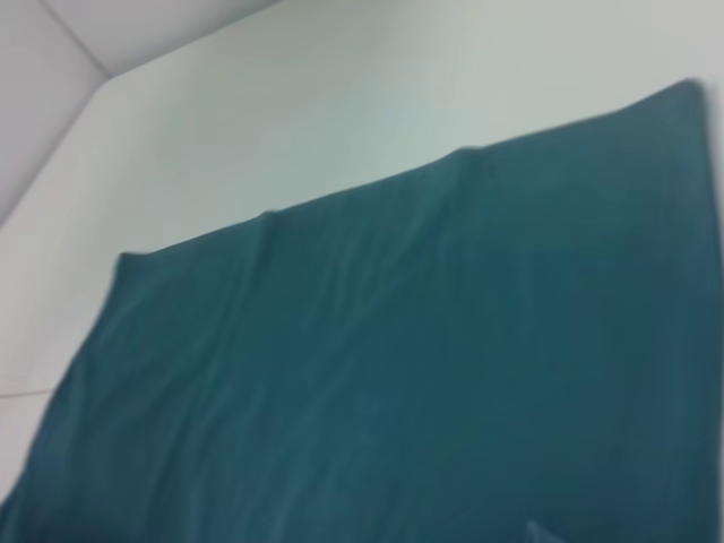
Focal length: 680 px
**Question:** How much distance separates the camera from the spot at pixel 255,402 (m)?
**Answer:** 0.471 m

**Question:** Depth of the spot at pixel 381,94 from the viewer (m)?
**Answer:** 0.663 m

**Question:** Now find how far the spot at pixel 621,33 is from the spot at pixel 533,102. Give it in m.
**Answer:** 0.086 m

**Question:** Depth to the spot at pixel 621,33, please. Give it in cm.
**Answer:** 53.5 cm

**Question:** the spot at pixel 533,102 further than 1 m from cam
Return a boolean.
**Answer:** False

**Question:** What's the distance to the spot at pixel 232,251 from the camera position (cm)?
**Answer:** 61.1 cm

